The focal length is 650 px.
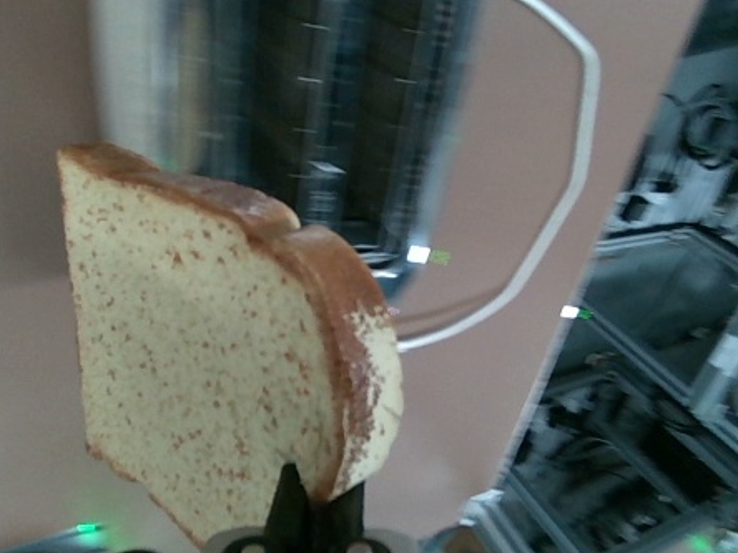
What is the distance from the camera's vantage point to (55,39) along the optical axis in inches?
15.20

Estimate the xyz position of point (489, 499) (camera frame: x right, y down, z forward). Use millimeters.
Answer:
(194, 360, 1040)

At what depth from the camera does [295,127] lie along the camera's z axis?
31.3 cm

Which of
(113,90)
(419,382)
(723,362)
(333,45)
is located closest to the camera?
(333,45)

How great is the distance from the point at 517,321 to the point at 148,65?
61.0cm

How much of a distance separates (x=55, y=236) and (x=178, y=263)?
341mm

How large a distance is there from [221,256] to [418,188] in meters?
0.221

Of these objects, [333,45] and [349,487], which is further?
[333,45]

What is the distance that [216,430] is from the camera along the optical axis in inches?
6.63

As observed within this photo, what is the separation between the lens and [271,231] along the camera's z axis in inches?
5.66

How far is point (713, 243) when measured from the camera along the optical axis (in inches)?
84.69

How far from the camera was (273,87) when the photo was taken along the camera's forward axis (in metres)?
0.325

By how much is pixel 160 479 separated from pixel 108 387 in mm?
35

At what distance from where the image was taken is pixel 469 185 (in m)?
0.625

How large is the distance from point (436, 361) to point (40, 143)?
489mm

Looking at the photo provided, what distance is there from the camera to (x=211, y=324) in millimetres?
158

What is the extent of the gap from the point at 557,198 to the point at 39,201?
1.657 feet

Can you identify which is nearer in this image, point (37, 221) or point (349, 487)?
point (349, 487)

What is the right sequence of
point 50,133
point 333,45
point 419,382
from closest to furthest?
point 333,45, point 50,133, point 419,382

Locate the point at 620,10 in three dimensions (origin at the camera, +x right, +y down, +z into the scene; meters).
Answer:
(0.234, -0.247, 0.592)

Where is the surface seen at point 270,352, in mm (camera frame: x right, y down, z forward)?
(-22, 17, 144)

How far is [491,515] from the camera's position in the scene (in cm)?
107.3
